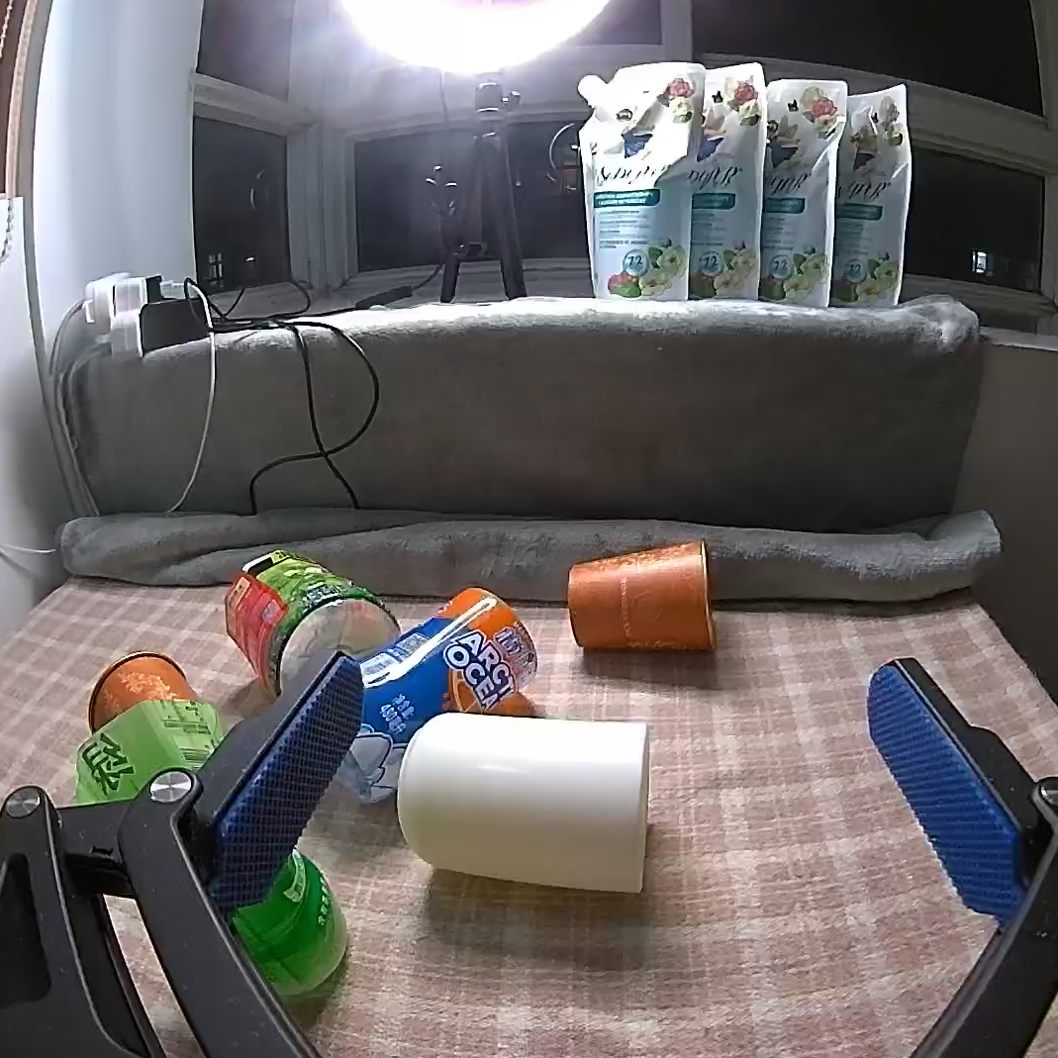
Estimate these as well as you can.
Which way should a wrist camera swing, left or right, to re-center its view from the grey blanket roll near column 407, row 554 to the smaller orange cup near column 637, row 600?
Right.

If this image were rotated 180 degrees, on which side of the smaller orange cup near column 637, row 600 would the grey blanket roll be, left or right?
Right.

Which thirds line would the plaid cloth near column 797, row 939 have to cross the centre of the frame to reach: left or right?
Left.

